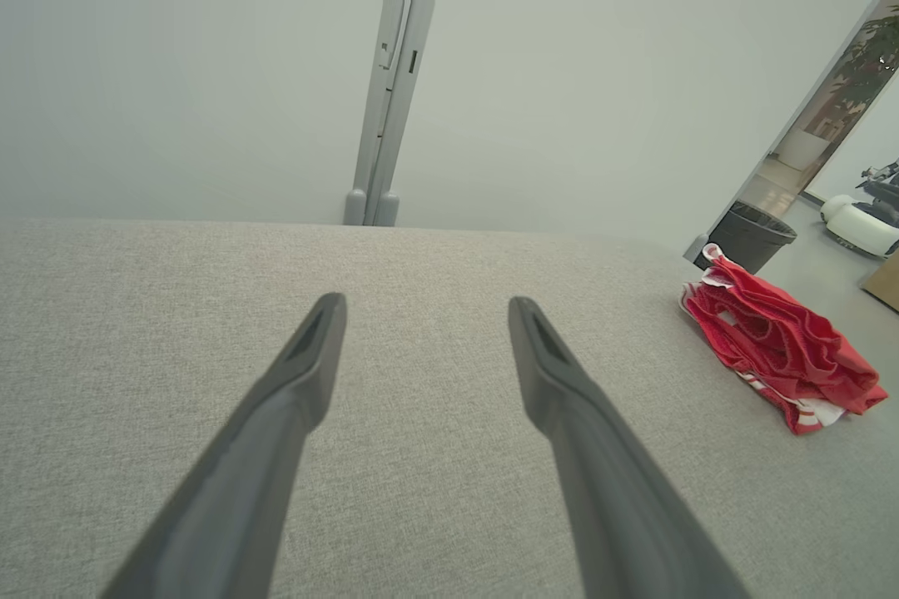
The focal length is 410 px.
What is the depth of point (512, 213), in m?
0.95
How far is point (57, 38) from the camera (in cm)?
50.0
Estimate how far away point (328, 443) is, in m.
0.23
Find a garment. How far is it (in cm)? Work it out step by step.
Location: (776, 342)
Opposite edges: (705, 272), (845, 410)
Span in the image = √((845 − 705)² + (410 − 272)²) = 197 px
Actual span ≈ 18.7 cm
Depth = focal length × actual span ÷ span in the image = 410 × 18.7 ÷ 197 = 38.9 cm
